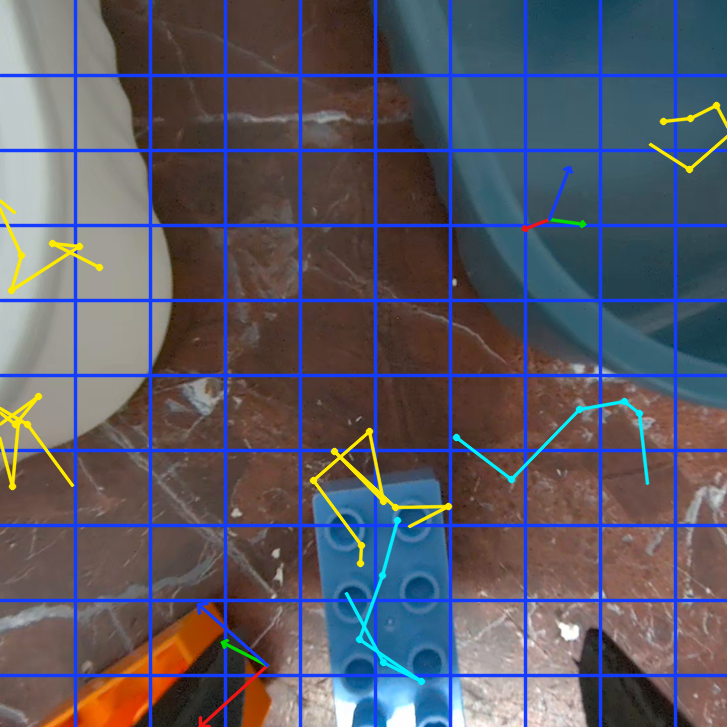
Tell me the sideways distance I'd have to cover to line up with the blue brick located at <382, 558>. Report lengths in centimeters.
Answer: 0.6 centimeters left
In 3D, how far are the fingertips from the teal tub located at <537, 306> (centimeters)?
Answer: About 7.2 centimeters
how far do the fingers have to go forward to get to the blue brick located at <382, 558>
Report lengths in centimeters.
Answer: About 2.3 centimeters
